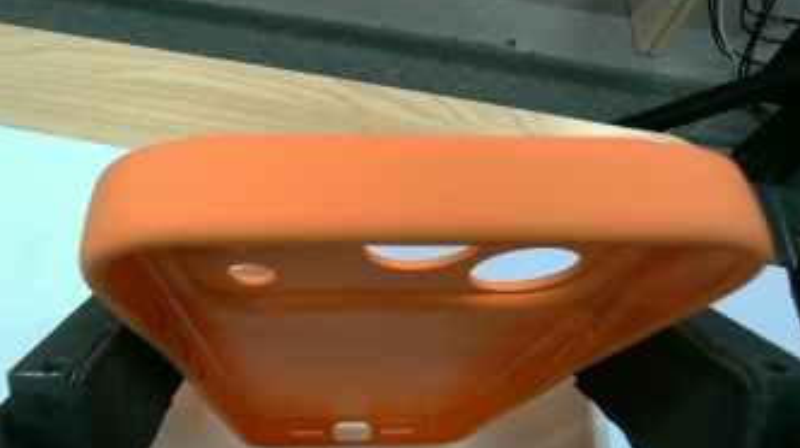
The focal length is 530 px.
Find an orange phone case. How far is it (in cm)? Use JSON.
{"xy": [244, 205], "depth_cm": 4.8}
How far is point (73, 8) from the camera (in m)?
1.27
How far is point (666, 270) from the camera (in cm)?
6.1
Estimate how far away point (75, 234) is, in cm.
23.6
